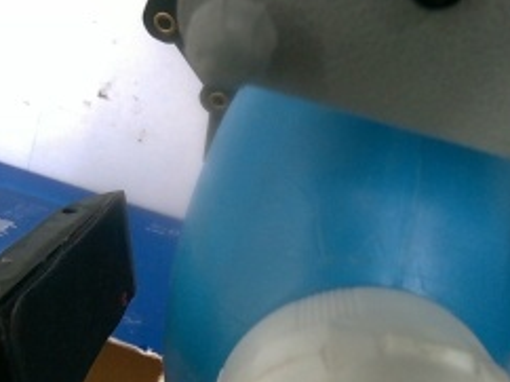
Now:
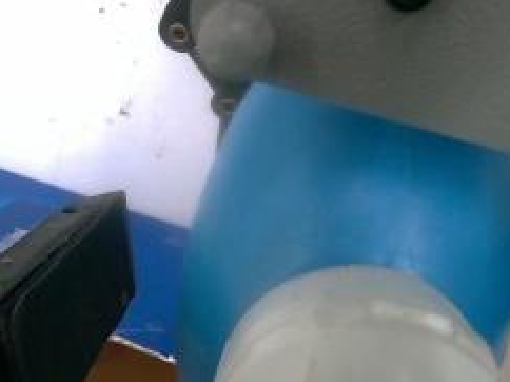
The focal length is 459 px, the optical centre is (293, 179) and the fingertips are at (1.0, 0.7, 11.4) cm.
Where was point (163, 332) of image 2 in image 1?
[141, 324]
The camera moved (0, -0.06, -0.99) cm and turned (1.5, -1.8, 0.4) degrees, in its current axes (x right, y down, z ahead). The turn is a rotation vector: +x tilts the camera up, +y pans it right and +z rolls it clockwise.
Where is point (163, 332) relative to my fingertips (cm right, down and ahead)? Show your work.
Match in image 1: (141, 324)
Lens distortion: small
With the camera's turn undone = (141, 324) rotated by (-1.5, 1.8, -0.4) degrees = (157, 337)
Shift in x = 157 - 163 = -6 px, too small to triangulate
Estimated depth: about 23.7 cm
Right of the camera = (x - centre x) * depth / focal length = (163 - 293) * 23.7 / 459 = -6.7 cm
Down from the camera = (y - centre y) * depth / focal length = (332 - 179) * 23.7 / 459 = 7.9 cm
From the fingertips = (right, down, depth) - fingertips = (-6.7, 7.9, 23.7) - (1.0, 0.7, 11.4) = (-7.7, 7.2, 12.3) cm
Between the fingers? no
